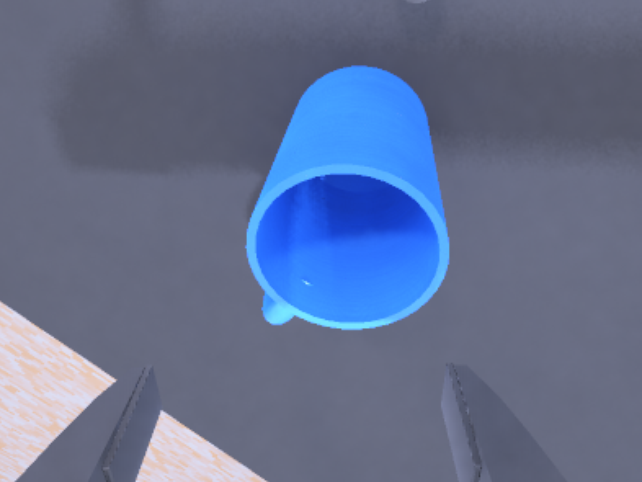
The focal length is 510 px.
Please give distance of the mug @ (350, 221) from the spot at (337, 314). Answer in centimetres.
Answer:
approx. 6.3 cm
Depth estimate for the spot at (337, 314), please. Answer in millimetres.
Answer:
approx. 185 mm
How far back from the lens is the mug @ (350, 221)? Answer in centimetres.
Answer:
approx. 23.6 cm
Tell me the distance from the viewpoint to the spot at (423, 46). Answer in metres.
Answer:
approx. 0.219 m
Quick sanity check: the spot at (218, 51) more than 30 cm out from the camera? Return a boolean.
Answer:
false
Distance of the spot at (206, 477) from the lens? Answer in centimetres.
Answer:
approx. 223.0 cm
